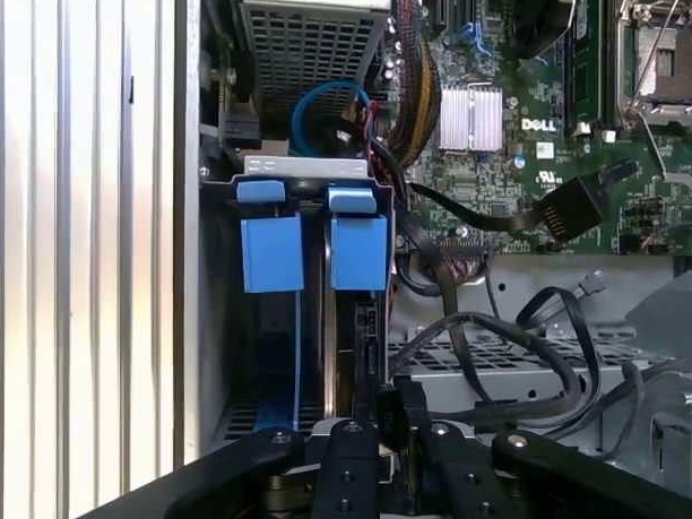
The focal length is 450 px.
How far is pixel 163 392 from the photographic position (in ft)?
1.00

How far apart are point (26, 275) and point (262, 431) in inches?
10.38

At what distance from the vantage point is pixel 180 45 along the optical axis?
0.14 meters

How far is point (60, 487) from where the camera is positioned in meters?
0.30

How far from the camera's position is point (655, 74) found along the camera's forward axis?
1.059 feet

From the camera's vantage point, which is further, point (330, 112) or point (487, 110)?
point (487, 110)

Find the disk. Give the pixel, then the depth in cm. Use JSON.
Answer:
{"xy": [352, 312], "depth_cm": 16.7}

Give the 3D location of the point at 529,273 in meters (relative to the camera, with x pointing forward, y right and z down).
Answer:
(0.327, 0.135, 0.010)

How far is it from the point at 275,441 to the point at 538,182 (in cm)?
27.6

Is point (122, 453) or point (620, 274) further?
point (620, 274)

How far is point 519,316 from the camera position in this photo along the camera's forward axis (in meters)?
0.30

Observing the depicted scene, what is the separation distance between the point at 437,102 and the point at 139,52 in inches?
8.32

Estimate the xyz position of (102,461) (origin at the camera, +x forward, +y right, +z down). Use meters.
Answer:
(0.299, -0.165, 0.137)

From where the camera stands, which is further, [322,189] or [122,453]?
[122,453]

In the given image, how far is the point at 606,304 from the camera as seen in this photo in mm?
333

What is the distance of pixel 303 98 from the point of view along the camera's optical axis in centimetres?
21.8

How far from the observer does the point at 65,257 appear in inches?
11.66

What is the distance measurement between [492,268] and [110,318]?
26.8 cm
